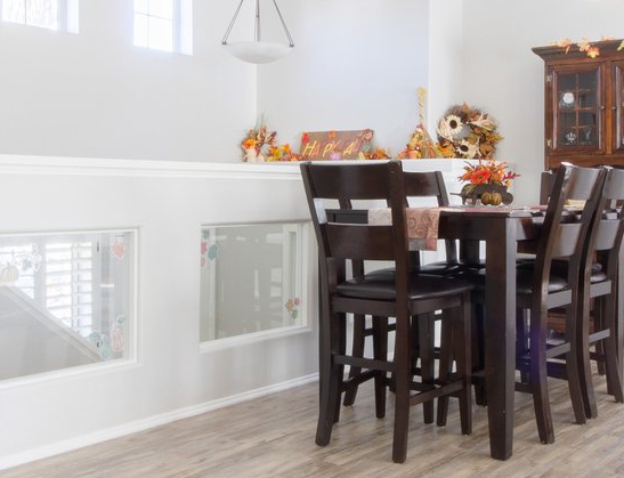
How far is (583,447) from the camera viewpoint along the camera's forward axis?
116 inches

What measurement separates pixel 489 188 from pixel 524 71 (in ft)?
10.1

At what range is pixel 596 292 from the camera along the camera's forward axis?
135 inches

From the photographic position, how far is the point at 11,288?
295 centimetres

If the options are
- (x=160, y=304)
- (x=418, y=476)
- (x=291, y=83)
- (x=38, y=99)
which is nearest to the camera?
(x=418, y=476)

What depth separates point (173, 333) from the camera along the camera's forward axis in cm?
340

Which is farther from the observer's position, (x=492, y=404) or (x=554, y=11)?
(x=554, y=11)

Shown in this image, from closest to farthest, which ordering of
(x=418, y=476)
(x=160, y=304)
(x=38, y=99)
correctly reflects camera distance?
1. (x=418, y=476)
2. (x=160, y=304)
3. (x=38, y=99)

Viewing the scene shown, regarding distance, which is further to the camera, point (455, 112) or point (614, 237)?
point (455, 112)

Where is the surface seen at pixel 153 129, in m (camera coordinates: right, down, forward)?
(-1.27, -0.88, 6.48)

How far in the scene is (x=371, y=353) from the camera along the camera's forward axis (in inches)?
166

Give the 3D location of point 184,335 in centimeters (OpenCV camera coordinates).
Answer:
(-54, 41, 344)

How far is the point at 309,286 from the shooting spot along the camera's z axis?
4.03 meters

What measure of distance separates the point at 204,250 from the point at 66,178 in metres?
0.76

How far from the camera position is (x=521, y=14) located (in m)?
6.00

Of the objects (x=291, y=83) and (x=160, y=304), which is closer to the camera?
(x=160, y=304)

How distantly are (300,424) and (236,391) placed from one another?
49 centimetres

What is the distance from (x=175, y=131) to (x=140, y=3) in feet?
3.50

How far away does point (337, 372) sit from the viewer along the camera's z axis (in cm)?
301

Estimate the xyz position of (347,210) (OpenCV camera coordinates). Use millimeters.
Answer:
(160, -129, 3623)

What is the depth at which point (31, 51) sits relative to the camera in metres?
5.68

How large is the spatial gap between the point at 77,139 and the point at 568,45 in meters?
3.56

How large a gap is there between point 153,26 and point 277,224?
3.43 m
